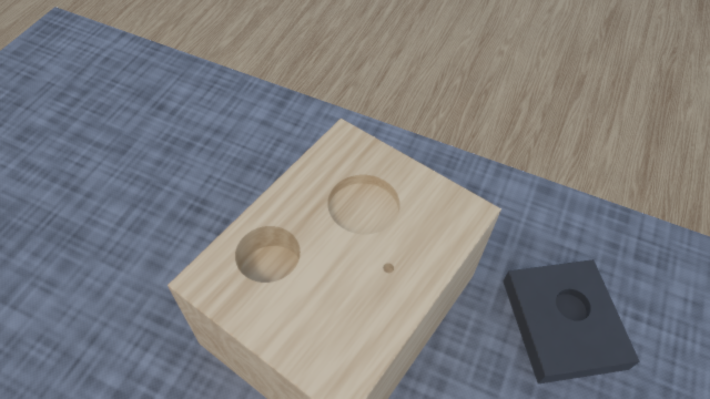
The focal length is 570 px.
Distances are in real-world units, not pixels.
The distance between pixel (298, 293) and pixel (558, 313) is 16.6 cm.
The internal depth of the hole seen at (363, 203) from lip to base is 0.8 cm.
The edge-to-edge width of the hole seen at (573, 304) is 2.1 cm.
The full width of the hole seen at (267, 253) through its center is 3.3 cm.
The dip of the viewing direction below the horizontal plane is 55°.
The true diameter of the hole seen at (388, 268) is 0.6 cm.
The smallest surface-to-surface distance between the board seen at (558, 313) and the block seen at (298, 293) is 2.0 cm.
